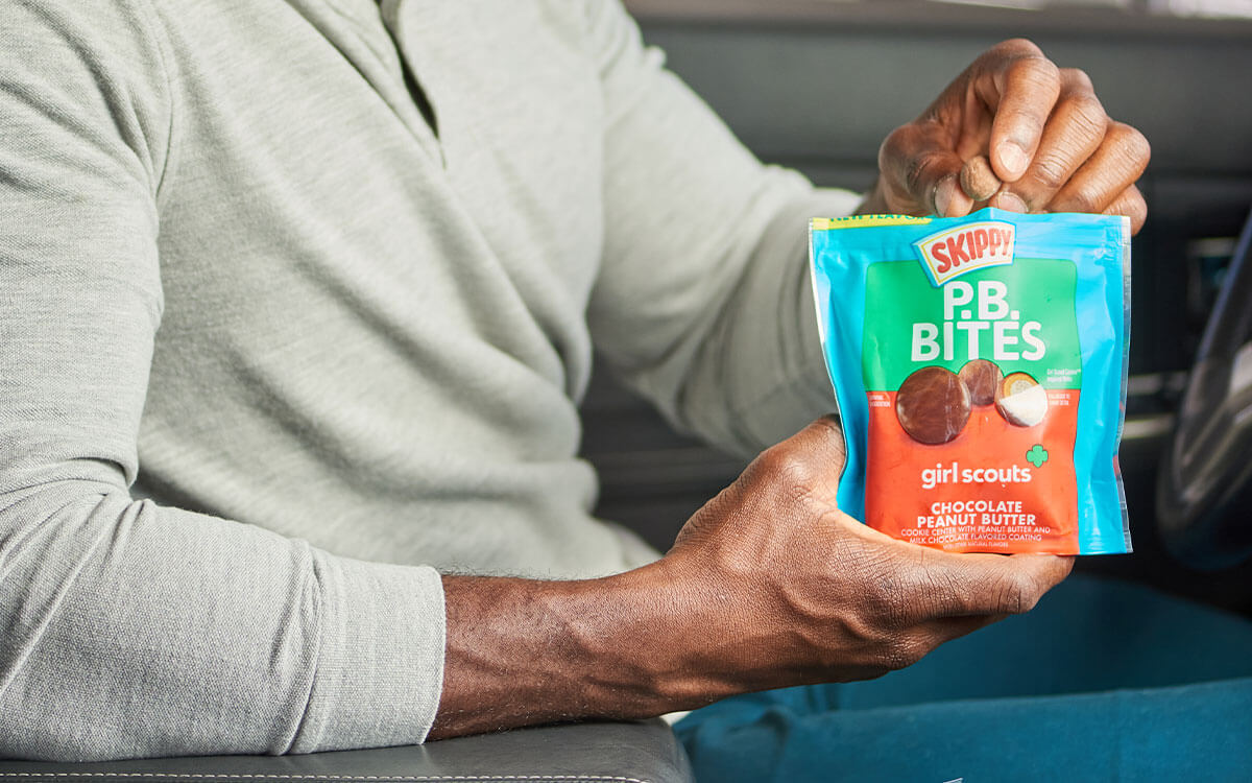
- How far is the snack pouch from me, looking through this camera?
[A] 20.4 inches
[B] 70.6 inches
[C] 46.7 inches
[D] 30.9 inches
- D
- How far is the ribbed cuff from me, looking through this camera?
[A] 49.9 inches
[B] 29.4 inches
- B
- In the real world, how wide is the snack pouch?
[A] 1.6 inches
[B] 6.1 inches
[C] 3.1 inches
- B
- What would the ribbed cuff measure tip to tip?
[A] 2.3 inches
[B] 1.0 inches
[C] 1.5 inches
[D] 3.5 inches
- D
